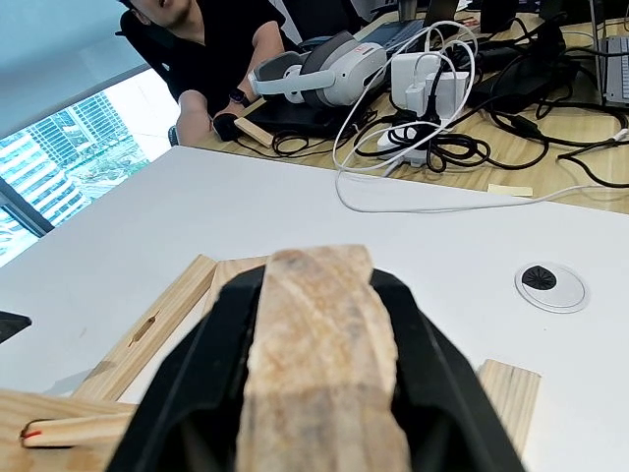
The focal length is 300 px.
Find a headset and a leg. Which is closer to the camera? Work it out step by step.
Headset: at (326, 78), depth ≈ 51.6 cm
Leg: at (193, 115), depth ≈ 77.8 cm
Depths: 51.6 < 77.8
Closer to the camera: headset
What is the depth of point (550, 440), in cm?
18.6
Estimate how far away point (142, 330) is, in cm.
31.0
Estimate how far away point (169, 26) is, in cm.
82.6
